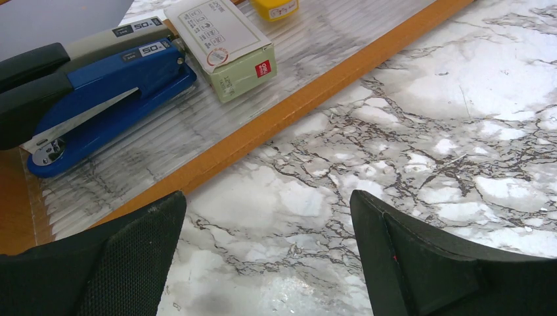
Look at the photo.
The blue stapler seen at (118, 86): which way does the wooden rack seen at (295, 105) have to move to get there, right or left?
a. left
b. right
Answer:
a.
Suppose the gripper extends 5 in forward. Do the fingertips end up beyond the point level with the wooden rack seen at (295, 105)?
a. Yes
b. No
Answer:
a.
